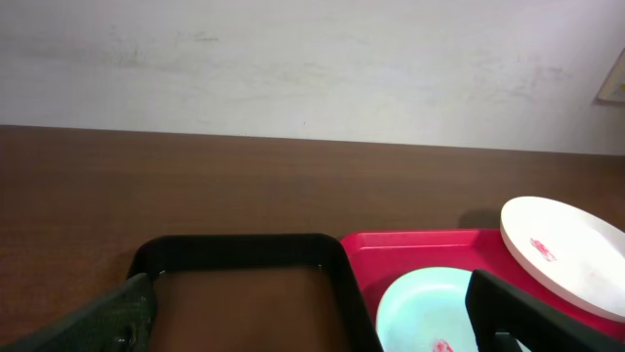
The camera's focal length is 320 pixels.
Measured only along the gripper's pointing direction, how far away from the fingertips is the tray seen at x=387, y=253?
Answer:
To be level with the tray seen at x=387, y=253, the gripper must still advance 22.4 cm.
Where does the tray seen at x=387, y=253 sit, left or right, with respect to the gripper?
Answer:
The tray seen at x=387, y=253 is positioned to the gripper's right.
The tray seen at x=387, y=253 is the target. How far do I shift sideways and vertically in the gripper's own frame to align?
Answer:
The sideways and vertical offset from the gripper's axis to the tray seen at x=387, y=253 is 8.7 cm to the right and 17.2 cm down.
